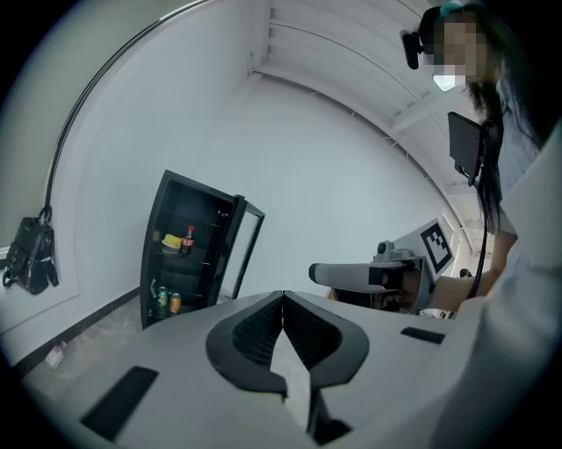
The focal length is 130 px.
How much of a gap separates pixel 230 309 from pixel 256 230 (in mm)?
904

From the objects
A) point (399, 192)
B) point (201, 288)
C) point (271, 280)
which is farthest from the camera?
point (399, 192)

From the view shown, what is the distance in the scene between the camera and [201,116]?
100.4 cm

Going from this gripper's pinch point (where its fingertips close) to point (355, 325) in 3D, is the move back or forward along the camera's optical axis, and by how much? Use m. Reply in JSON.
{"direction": "back", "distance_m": 0.058}

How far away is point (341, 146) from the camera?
1.426m

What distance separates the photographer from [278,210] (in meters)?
1.309

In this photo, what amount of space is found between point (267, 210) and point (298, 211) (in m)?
0.312

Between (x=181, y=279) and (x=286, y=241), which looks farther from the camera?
(x=286, y=241)

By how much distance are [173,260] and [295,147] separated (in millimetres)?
1515

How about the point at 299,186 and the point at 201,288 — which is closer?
the point at 201,288

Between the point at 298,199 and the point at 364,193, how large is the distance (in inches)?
34.55

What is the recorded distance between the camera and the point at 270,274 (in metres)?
1.293

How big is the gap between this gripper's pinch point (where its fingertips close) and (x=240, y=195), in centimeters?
58.9

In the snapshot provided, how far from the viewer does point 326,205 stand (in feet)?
4.547

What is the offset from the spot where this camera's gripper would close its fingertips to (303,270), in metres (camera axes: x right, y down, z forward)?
(0.220, 0.446, 1.240)

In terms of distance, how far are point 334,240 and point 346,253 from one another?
0.744 ft

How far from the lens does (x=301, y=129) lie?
1.350m

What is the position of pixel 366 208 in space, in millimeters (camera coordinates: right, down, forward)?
(1041, -190, 1465)

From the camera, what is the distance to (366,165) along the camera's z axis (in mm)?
1480

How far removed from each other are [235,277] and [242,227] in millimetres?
396

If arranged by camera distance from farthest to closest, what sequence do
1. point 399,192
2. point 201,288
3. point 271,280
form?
point 399,192
point 271,280
point 201,288

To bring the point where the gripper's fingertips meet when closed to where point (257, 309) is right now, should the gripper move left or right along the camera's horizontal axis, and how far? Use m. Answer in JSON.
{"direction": "left", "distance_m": 0.023}

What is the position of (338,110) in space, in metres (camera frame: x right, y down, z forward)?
(0.787, -1.575, 1.432)

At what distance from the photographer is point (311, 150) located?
1.364 meters

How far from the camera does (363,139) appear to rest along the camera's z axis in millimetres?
1483

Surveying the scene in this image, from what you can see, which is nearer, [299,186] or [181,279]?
[181,279]

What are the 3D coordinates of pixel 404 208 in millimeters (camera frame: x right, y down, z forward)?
(1856, -234, 1583)
